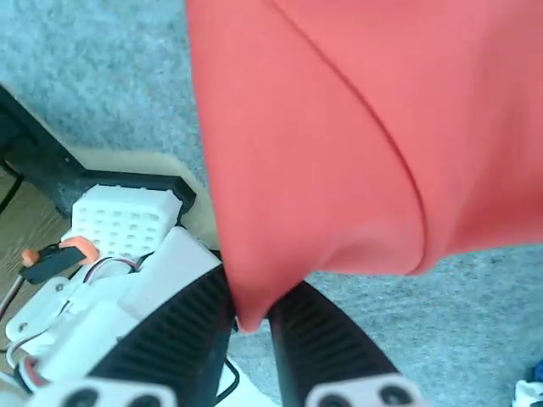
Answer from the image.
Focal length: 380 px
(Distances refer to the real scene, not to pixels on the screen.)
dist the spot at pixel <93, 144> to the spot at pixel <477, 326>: 217 mm
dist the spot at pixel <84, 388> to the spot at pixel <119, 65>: 134 mm
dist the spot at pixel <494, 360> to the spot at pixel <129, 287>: 196 mm
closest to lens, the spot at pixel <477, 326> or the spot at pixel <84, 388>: The spot at pixel <84, 388>
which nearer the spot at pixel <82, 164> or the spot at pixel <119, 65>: The spot at pixel <119, 65>
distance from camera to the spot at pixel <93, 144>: 195 mm
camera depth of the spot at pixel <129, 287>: 177 mm
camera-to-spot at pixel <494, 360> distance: 211 mm
